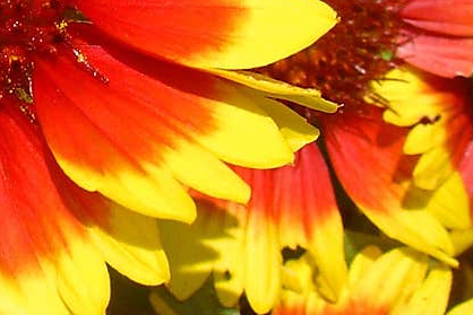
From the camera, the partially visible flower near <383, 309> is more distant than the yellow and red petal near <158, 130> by 42 millimeters.
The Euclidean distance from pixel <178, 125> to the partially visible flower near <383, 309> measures 56 millimeters.
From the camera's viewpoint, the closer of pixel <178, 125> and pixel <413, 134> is pixel <178, 125>.
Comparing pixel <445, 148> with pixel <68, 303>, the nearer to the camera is pixel <68, 303>.
